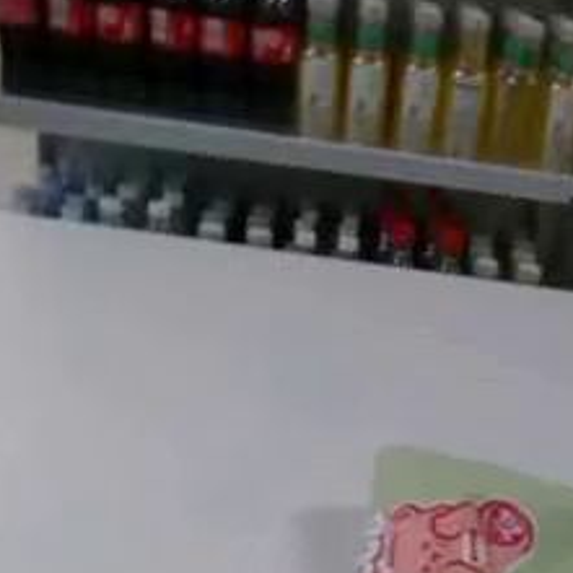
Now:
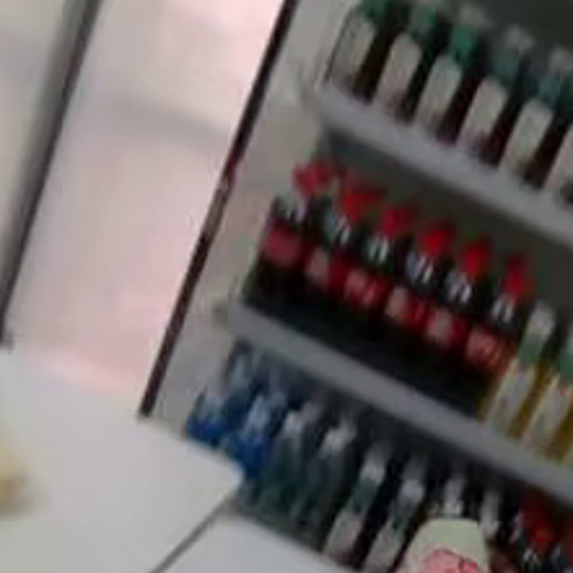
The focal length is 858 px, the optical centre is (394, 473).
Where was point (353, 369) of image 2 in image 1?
[150, 122]
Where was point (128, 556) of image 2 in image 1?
out of view
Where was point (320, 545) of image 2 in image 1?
hidden
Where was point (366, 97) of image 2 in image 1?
out of view
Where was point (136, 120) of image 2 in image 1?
out of view
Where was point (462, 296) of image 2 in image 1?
out of view
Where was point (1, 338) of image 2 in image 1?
out of view
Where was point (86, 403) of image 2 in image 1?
out of view
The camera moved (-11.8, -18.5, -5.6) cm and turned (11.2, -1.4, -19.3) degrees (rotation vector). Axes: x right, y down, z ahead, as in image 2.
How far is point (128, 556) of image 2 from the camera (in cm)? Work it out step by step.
In image 1: out of view, so can't triangulate
Estimated depth ≈ 51.7 cm
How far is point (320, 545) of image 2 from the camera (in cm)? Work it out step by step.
In image 1: hidden, so can't triangulate
Estimated depth ≈ 147.8 cm
